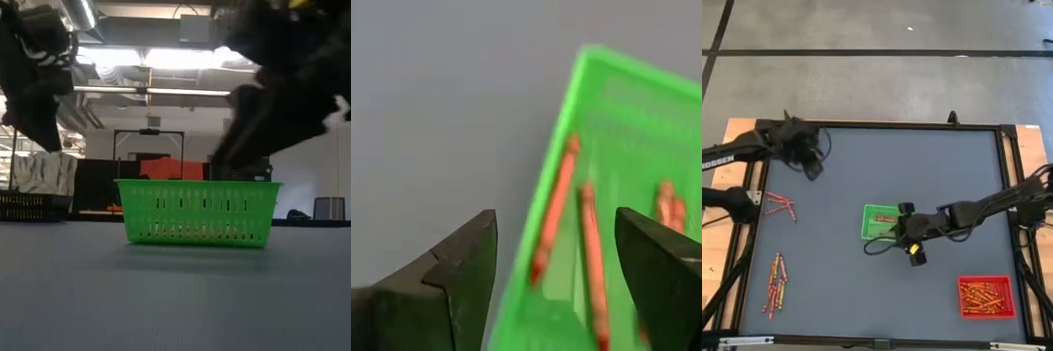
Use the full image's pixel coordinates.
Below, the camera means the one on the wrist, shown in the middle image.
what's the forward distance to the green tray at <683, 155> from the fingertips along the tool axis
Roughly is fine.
Close to 9 centimetres.
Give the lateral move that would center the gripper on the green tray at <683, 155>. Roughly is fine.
9 centimetres right, more or less.
